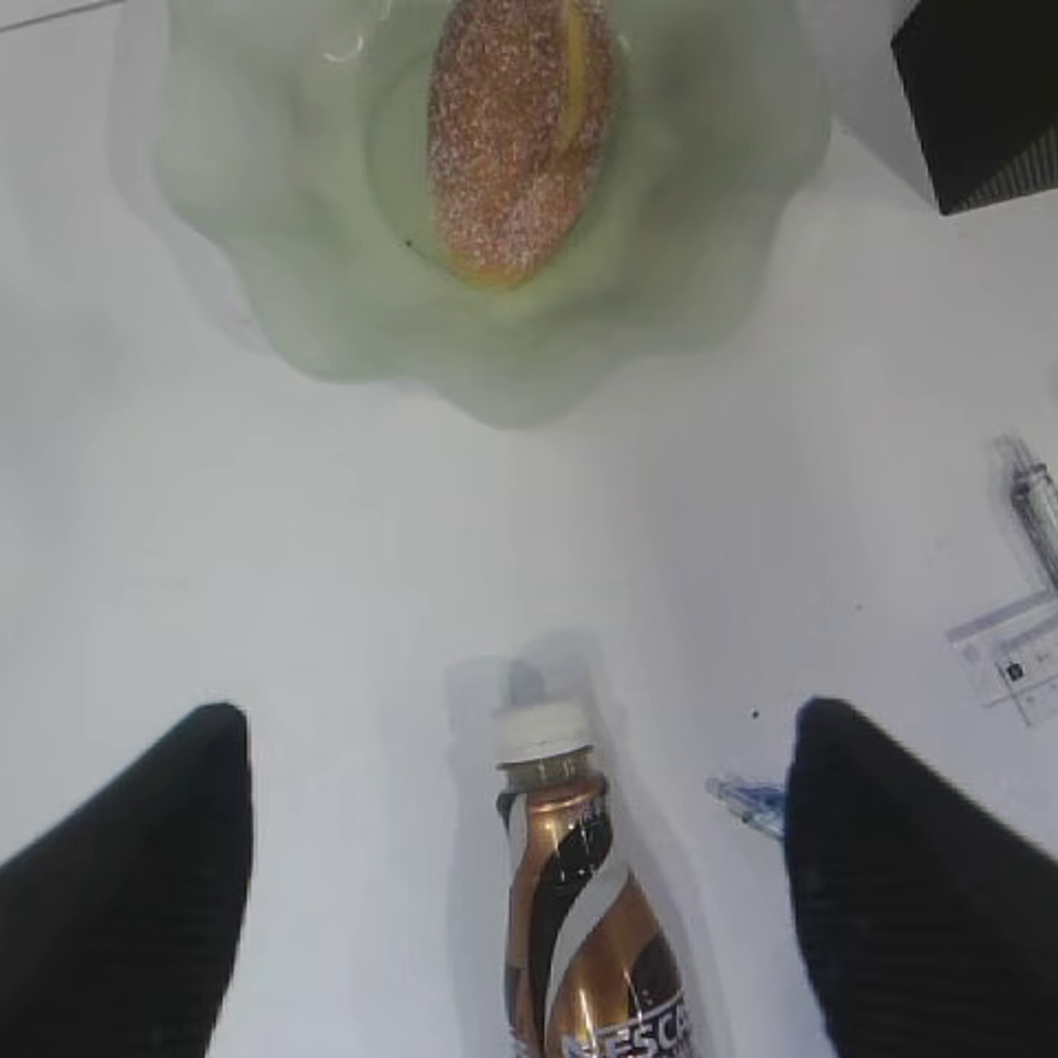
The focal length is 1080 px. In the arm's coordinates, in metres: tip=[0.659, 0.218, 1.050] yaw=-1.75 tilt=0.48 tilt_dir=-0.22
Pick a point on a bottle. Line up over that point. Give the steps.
Bottle: at (594, 990)
Going straight down, the gripper lands at: (491, 662)
Offset right in the picture ~ 0.031 m
Offset up in the picture ~ -0.094 m
Picture right, in the arm's axes = (cos(yaw), sin(yaw)) = (cos(-1.75), sin(-1.75)) = (-0.178, -0.984)
Picture up, in the arm's axes = (-sin(yaw), cos(yaw)) = (0.984, -0.178)
Move = offset right * picture right + offset up * picture up = 0.031 * (-0.178, -0.984) + (-0.094) * (0.984, -0.178) = (-0.098, -0.014) m
New position = tip + move = (0.659, 0.218) + (-0.098, -0.014) = (0.561, 0.204) m
Length of the move = sqrt((-0.098)**2 + (-0.014)**2) = 0.099 m
Lined up before the move (within 0.02 m)? 0.099 >= 0.02, so no
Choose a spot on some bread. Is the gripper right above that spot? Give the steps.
Bread: at (525, 67)
Going straight down, the gripper lands at: (491, 662)
Offset right in the picture ~ 0.007 m
Offset up in the picture ~ 0.189 m
Picture right, in the arm's axes = (cos(yaw), sin(yaw)) = (cos(-1.75), sin(-1.75)) = (-0.178, -0.984)
Picture up, in the arm's axes = (-sin(yaw), cos(yaw)) = (0.984, -0.178)
Move = offset right * picture right + offset up * picture up = 0.007 * (-0.178, -0.984) + 0.189 * (0.984, -0.178) = (0.185, -0.041) m
New position = tip + move = (0.659, 0.218) + (0.185, -0.041) = (0.844, 0.177) m
Length of the move = sqrt(0.185**2 + (-0.041)**2) = 0.189 m
Lined up (within 0.02 m)? 0.189 >= 0.02, so no
